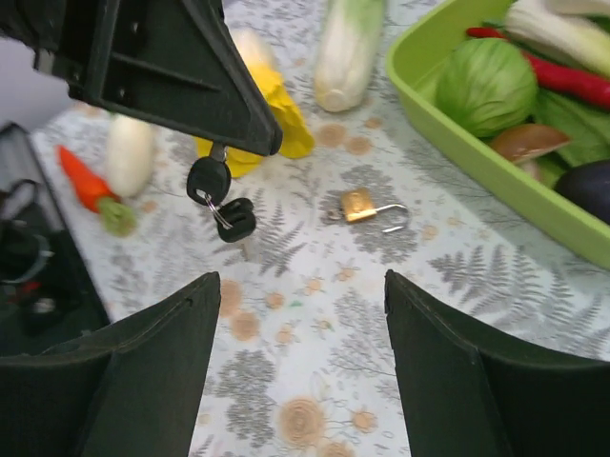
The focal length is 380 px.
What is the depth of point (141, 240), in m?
0.456
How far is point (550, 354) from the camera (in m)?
0.071
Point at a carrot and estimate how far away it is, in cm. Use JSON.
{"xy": [93, 194], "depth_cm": 45.9}
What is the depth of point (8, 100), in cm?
60.3
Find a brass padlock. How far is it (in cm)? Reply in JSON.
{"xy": [358, 208], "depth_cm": 40.2}
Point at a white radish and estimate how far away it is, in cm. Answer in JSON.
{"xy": [130, 145], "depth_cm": 47.1}
